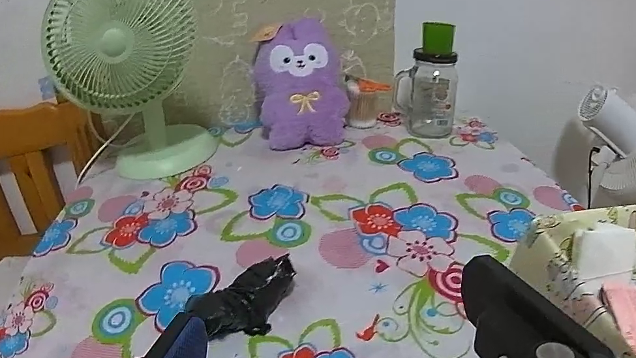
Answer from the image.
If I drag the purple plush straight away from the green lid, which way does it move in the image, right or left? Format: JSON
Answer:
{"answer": "left"}
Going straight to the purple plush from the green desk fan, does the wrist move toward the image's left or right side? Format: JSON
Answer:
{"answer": "right"}
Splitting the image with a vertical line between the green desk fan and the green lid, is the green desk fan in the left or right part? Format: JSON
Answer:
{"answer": "left"}
